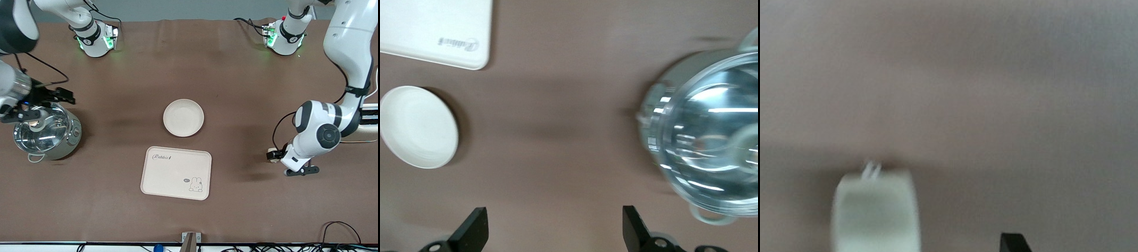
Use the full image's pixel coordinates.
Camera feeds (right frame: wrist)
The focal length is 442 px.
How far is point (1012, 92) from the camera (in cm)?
21.1
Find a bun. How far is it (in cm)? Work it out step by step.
Pixel: (877, 246)
Edges: (832, 244), (920, 244)
Apparent span = 920 - 832 = 88 px
Real span ≈ 3.8 cm
Distance = focal length × real span / apparent span = 442 × 3.8 / 88 = 19.1 cm
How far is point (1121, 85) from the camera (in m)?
0.21
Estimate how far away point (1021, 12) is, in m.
0.20
